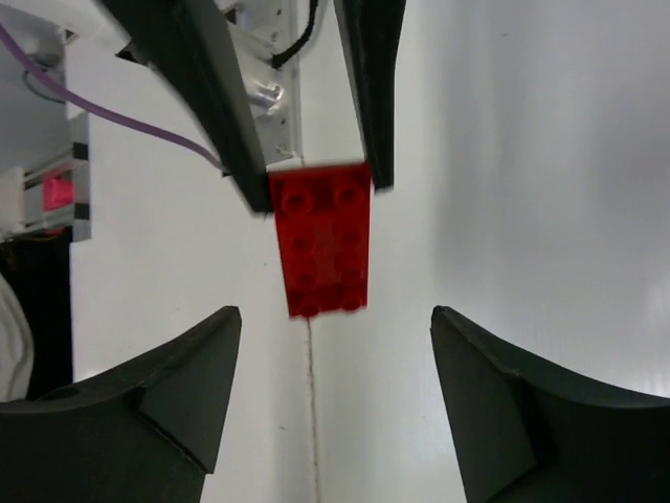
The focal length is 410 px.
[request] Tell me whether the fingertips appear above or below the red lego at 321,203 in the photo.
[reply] below
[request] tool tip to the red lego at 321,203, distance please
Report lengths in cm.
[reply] 4.3
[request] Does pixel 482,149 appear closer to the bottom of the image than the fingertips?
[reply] no
